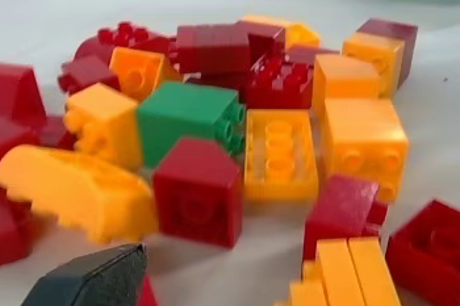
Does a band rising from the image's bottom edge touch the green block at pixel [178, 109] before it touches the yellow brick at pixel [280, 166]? no
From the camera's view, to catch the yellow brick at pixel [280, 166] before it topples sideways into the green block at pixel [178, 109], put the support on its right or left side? left
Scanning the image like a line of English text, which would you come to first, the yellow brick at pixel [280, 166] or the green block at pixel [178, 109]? the green block
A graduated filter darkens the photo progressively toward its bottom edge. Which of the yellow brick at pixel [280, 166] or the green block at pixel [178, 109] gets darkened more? the yellow brick
